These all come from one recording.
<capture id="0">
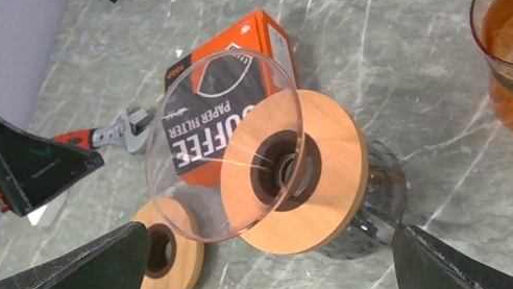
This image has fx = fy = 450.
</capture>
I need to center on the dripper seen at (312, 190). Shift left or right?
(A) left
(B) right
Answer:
(B)
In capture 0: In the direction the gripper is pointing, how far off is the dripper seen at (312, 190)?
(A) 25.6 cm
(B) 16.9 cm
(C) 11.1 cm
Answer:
(C)
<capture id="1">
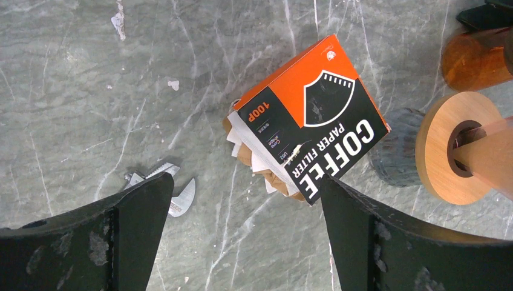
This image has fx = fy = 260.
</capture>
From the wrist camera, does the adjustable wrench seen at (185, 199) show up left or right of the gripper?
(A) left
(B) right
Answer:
(A)
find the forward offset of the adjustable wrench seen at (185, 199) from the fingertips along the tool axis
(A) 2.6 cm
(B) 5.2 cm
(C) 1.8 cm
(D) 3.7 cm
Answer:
(B)
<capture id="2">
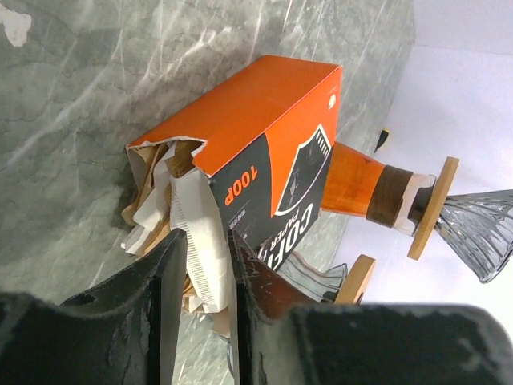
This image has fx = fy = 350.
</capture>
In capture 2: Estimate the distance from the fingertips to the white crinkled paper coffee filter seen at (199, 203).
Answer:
1.4 cm
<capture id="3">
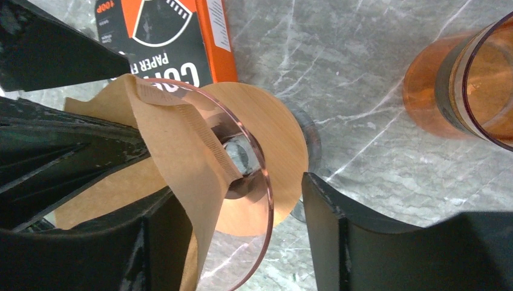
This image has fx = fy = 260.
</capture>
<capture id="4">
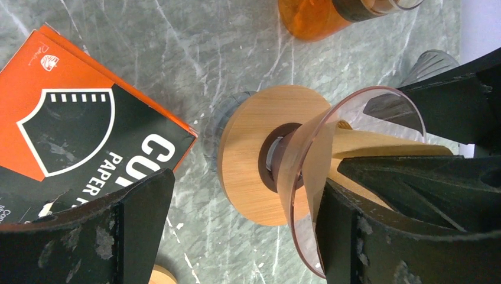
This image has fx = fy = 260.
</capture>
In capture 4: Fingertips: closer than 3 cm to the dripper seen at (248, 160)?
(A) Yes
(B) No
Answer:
(B)
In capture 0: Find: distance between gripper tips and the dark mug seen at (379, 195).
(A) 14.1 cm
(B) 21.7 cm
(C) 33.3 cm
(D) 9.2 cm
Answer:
(B)
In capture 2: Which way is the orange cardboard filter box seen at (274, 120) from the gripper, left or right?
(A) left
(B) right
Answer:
(B)
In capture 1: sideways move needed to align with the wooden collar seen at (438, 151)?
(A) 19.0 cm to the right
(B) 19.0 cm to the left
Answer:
(A)
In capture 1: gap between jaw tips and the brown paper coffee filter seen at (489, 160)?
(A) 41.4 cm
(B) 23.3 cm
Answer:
(B)
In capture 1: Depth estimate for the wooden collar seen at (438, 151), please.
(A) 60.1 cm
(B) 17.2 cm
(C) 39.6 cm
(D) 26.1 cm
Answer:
(D)
